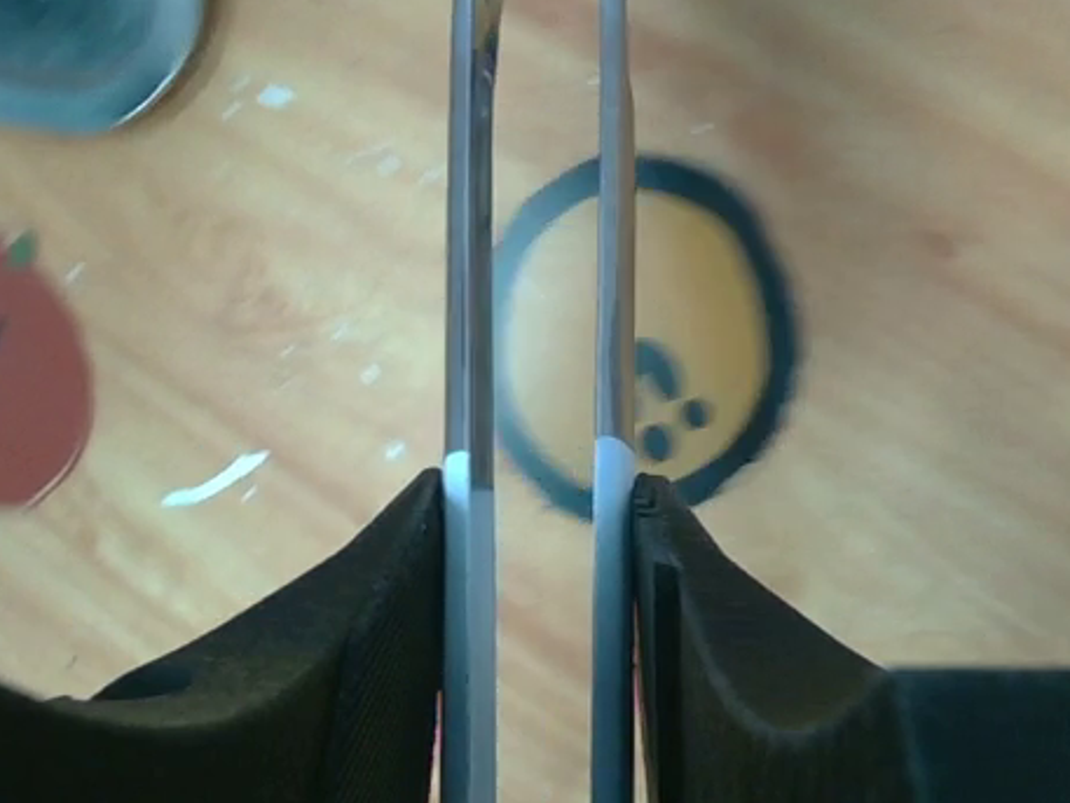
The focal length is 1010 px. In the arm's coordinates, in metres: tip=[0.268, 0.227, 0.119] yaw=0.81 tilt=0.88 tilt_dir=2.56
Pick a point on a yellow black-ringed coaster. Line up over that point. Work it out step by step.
Yellow black-ringed coaster: at (705, 328)
Going straight down, the gripper lands at: (654, 444)
Gap right in the picture ≈ 0.013 m
Gap up in the picture ≈ 0.029 m
Picture right, in the arm's axes = (cos(yaw), sin(yaw)) = (cos(0.81), sin(0.81)) = (0.689, 0.724)
Picture up, in the arm's axes = (-sin(yaw), cos(yaw)) = (-0.724, 0.689)
Move = gap right · picture right + gap up · picture up = 0.013 · (0.689, 0.724) + 0.029 · (-0.724, 0.689) = (-0.012, 0.029) m
Goal = tip + move = (0.268, 0.227) + (-0.012, 0.029) = (0.256, 0.256) m
Distance to move = √((-0.012)² + 0.029²) = 0.031 m
Lined up already (within 0.02 m)? 0.031 ≥ 0.02, so no
